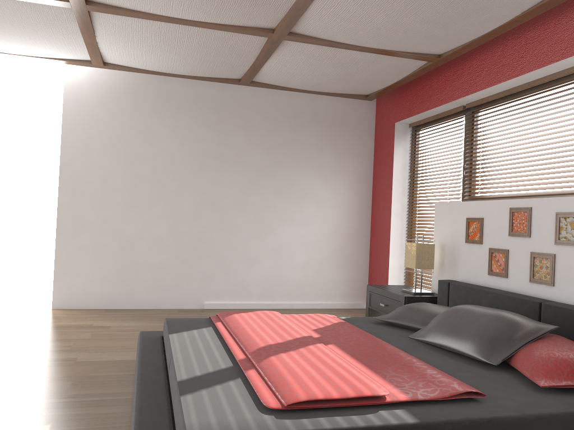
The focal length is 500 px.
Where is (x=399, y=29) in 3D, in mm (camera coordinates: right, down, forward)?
(767, -1268, 3393)

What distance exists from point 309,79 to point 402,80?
88cm

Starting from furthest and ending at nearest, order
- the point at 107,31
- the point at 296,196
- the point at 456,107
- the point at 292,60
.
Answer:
the point at 296,196
the point at 456,107
the point at 292,60
the point at 107,31

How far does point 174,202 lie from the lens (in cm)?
524

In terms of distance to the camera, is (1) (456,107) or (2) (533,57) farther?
(1) (456,107)

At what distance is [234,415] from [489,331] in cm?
146

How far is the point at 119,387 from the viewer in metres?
2.78

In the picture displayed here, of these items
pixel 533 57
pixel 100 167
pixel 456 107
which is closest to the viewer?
pixel 533 57

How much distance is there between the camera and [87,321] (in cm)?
445

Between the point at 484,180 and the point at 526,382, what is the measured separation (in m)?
2.34

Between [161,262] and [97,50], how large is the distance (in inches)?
84.7

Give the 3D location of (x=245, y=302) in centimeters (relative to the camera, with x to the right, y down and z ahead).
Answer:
(-46, 95, 545)

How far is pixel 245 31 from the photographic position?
366cm

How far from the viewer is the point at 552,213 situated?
3.11 metres

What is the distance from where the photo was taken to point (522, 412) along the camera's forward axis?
182cm

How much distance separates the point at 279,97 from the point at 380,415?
4345mm

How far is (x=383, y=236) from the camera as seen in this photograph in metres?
5.53

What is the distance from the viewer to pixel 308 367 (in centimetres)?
209

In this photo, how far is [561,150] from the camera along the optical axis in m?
3.43

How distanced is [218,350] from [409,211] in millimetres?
3369

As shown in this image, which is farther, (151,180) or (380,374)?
(151,180)

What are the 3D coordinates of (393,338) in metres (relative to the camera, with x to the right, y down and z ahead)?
(0.63, 0.73, 2.94)
